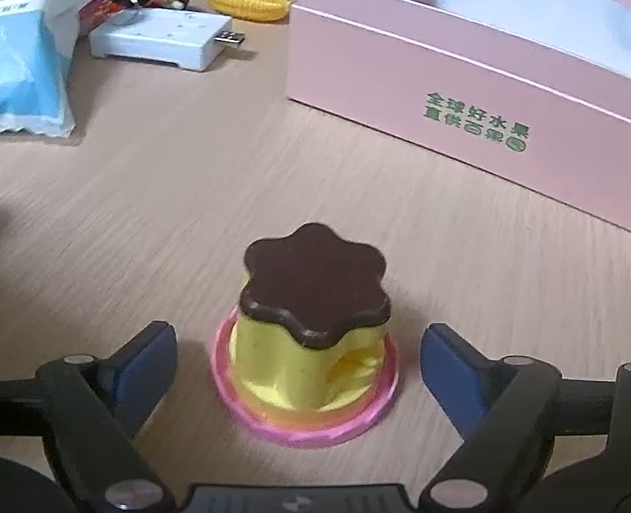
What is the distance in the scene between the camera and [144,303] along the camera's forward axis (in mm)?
181

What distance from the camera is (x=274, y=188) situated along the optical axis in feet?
0.747

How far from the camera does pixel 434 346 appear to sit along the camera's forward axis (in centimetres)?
12.9

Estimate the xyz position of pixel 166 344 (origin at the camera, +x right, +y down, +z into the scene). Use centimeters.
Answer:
(-3.4, 2.1, 12.4)

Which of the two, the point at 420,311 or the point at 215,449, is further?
the point at 420,311

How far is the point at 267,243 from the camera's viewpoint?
0.134m

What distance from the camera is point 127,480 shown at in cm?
6.0

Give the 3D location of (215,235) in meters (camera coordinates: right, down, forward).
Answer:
(-0.038, -0.008, 0.206)

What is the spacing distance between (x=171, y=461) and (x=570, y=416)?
0.105 meters

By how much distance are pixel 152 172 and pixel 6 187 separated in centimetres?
6.8

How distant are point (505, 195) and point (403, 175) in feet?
0.154

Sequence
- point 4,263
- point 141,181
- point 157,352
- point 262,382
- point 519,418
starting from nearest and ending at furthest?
point 519,418
point 157,352
point 262,382
point 4,263
point 141,181

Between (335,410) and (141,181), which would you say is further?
(141,181)

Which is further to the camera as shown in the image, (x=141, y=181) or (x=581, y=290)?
(x=141, y=181)

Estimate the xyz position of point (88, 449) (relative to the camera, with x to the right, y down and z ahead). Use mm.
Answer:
(-30, 26, 67)

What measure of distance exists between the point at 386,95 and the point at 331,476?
172mm

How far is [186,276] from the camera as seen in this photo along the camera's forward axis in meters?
0.191

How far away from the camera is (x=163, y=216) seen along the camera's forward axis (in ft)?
0.692

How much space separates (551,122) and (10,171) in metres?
0.241

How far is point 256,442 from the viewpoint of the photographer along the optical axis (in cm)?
15.0

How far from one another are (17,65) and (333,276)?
0.199 m

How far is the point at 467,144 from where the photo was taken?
0.242 m

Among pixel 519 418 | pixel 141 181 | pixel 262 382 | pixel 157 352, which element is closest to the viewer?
pixel 519 418
